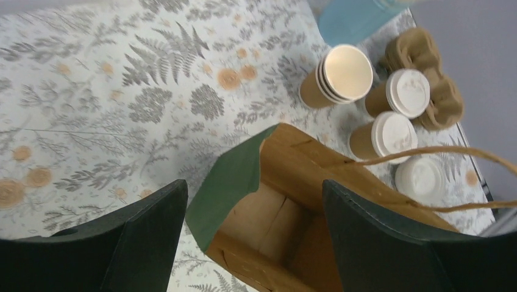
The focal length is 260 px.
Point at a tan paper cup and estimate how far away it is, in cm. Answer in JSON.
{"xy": [385, 137], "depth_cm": 42.9}
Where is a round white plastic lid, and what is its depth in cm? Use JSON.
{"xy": [408, 88], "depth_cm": 46.5}
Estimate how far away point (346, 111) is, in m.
0.54
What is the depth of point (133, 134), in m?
0.41
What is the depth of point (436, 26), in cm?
66.1
